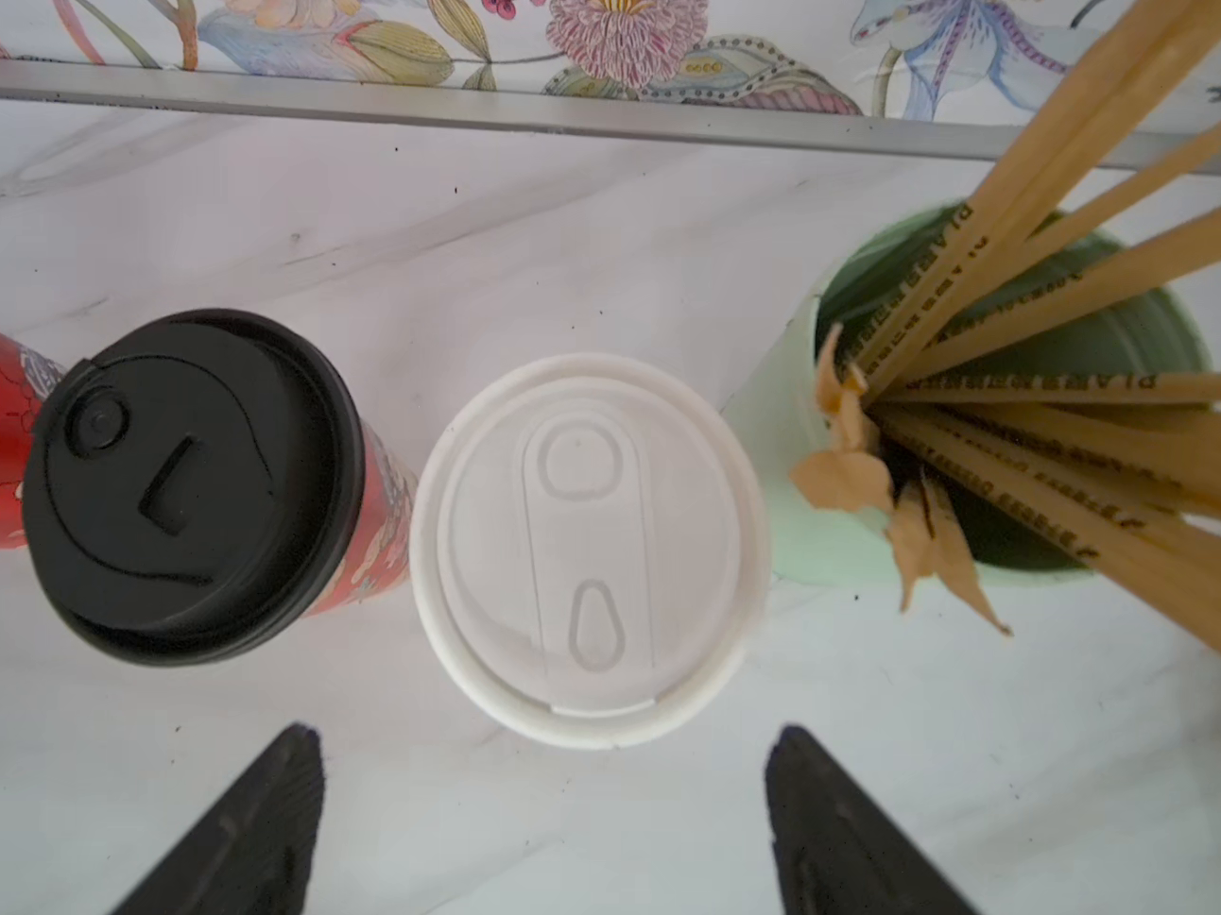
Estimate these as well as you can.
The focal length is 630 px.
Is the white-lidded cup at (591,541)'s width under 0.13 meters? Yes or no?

Yes

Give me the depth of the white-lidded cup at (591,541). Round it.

0.14 meters

